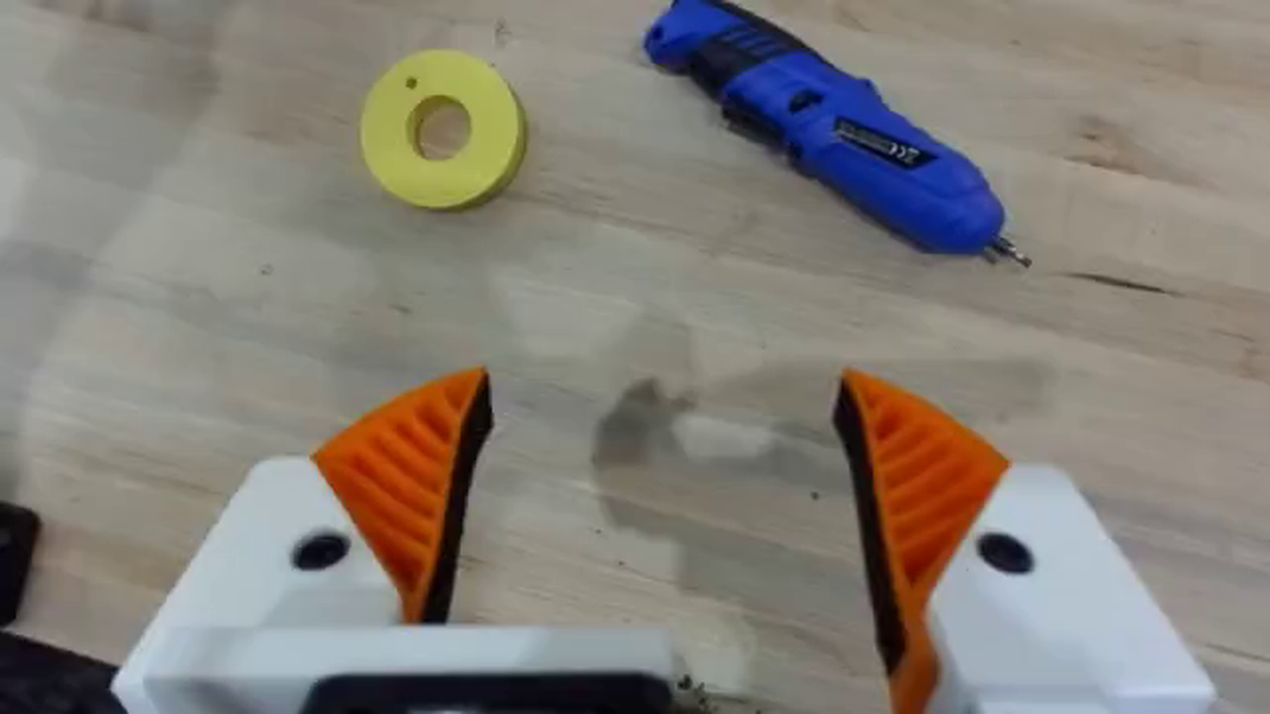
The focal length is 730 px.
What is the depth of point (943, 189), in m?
0.358
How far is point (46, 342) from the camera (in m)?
0.431
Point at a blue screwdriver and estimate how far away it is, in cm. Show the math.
Pixel: (814, 110)
Edge pixels: (819, 179), (876, 90)
Apparent span = √((876 - 819)² + (179 - 90)²) = 106 px
True span ≈ 5.2 cm
Depth = focal length · true span / apparent span = 730 · 5.2 / 106 = 35.8 cm
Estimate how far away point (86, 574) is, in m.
0.425
